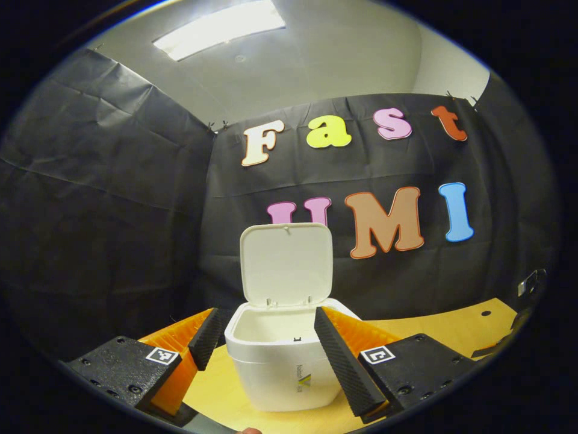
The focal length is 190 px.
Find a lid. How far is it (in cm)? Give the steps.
Pixel: (287, 248)
Opposite edges: (241, 266), (332, 263)
Apparent size = sqrt((332 - 241)**2 + (266 - 263)**2) = 91 px
True size ~ 18.2 cm
Distance from the camera = focal length * true size / apparent size = 190 * 18.2 / 91 = 38.0 cm
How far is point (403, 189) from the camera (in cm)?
64.9
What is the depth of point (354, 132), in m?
0.77
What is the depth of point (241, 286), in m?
0.92
